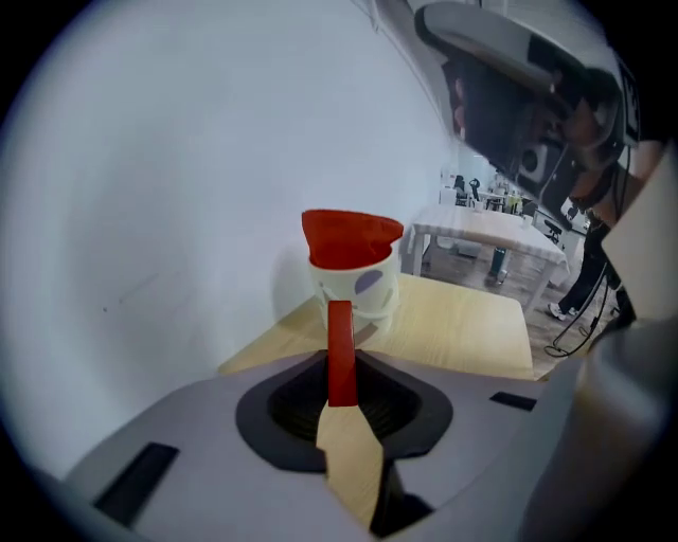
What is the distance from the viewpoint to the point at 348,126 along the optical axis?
0.462 metres

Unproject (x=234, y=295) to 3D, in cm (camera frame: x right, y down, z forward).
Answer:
(-23.4, 5.7, 33.0)

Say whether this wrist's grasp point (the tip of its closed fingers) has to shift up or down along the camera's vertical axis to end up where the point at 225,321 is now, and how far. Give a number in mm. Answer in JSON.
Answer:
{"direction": "down", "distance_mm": 63}

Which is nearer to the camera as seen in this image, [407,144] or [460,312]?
[460,312]

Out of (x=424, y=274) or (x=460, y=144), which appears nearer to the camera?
(x=424, y=274)

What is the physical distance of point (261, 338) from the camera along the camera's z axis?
0.392m

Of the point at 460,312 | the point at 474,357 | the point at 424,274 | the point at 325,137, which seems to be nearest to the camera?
the point at 474,357

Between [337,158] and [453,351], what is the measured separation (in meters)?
0.632

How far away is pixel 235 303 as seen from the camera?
0.335 m

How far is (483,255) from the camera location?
1999 millimetres

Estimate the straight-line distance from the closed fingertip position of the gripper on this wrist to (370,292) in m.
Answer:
0.169

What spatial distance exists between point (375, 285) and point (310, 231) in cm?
14.0

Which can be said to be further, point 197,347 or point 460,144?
point 460,144

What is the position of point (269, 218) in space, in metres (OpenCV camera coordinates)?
(-0.160, -0.127, 0.358)

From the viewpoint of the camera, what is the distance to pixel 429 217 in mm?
1118

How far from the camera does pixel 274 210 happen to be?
0.363 meters

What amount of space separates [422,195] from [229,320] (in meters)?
1.796

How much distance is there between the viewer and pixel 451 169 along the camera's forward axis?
2463 millimetres

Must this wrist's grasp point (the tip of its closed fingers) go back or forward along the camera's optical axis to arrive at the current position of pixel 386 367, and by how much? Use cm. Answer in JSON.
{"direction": "back", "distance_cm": 3.4}

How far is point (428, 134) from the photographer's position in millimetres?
1360

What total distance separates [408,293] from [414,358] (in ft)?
0.724

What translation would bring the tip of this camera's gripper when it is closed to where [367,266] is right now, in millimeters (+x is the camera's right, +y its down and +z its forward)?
(41, -61, 141)

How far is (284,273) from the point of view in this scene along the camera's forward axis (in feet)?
1.413

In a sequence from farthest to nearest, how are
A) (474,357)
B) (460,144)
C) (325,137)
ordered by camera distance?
(460,144) → (325,137) → (474,357)

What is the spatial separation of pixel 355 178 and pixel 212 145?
493 mm

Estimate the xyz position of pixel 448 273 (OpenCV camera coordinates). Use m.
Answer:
(1.406, 0.031, 1.768)

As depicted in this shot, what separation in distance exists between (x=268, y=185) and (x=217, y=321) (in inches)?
13.12
